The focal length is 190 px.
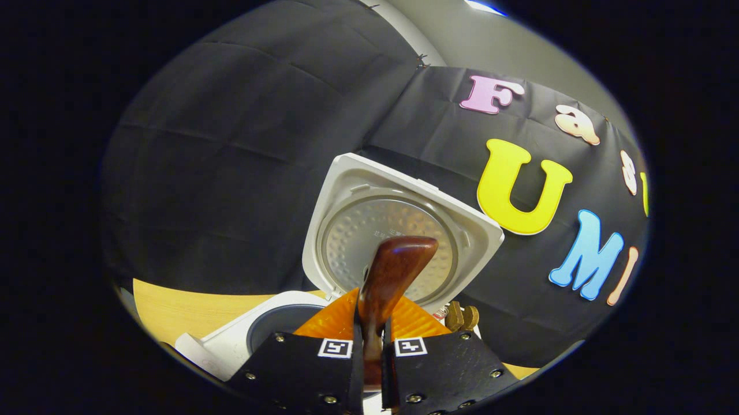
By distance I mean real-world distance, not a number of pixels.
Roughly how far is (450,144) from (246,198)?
86.6cm

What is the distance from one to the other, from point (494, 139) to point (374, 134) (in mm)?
479

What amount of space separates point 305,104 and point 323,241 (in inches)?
32.51

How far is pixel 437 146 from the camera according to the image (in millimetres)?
623

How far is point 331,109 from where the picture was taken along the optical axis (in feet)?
2.522

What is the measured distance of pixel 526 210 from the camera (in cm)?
42.2

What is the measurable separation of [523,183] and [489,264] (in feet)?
1.026

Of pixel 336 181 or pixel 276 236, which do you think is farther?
pixel 276 236

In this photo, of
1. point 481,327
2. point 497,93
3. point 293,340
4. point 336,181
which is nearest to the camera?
point 293,340

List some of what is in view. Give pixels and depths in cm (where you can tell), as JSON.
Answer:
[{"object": "white rice cooker", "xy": [231, 346]}, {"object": "dark wooden spoon", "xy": [398, 259], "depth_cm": 7.6}]

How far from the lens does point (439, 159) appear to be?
616 mm

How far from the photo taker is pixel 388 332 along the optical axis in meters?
0.078

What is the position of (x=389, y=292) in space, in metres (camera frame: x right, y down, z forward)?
(0.009, 0.044, 0.081)

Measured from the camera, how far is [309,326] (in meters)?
0.080

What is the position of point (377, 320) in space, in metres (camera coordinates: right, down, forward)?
(0.004, 0.070, 0.088)

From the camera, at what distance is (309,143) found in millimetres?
779

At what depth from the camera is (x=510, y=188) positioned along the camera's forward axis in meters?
0.456

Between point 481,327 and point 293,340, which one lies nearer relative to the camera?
point 293,340
